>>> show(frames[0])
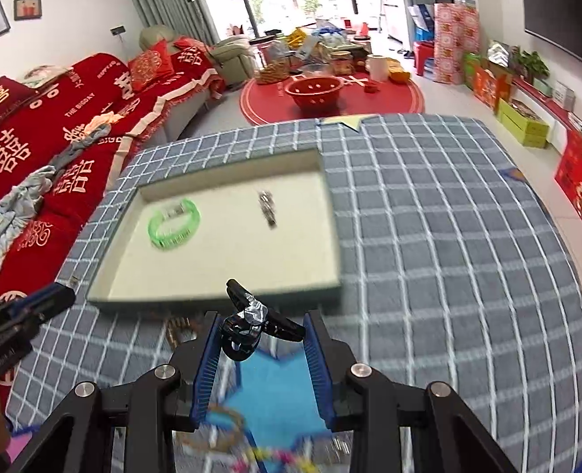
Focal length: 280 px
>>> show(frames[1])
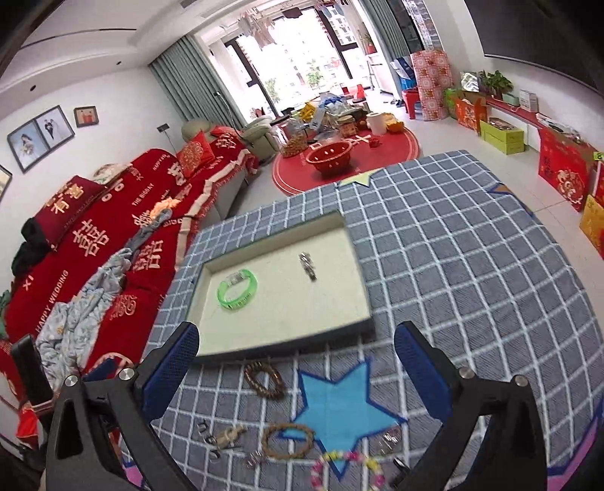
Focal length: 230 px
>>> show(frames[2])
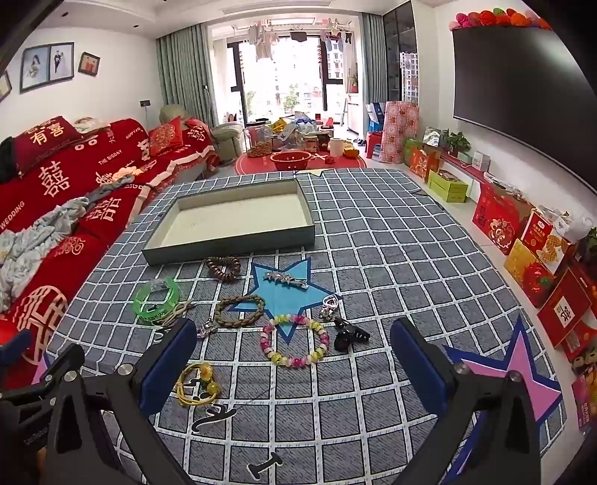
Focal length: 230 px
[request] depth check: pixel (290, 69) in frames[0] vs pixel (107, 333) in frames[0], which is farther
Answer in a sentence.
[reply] I'd go with pixel (290, 69) in frames[0].
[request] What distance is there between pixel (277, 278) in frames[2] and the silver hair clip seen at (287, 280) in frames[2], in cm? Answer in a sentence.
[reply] It comes to 1.5 cm.
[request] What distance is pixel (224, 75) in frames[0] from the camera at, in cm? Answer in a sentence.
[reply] I'd say 213.2 cm.
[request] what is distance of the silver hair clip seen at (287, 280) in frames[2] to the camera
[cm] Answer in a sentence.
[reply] It's 29.6 cm away.
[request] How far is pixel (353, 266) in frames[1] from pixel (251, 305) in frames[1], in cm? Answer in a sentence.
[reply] They're about 16.7 cm apart.
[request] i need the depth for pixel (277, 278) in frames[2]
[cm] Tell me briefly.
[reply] Estimated at 30.1 cm.
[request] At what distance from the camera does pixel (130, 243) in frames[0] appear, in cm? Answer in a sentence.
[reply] It's 35.0 cm away.
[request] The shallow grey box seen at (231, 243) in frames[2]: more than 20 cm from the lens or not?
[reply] yes
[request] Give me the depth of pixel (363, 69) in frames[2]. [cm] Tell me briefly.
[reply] Estimated at 243.9 cm.
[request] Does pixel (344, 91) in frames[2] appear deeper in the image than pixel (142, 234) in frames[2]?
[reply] yes
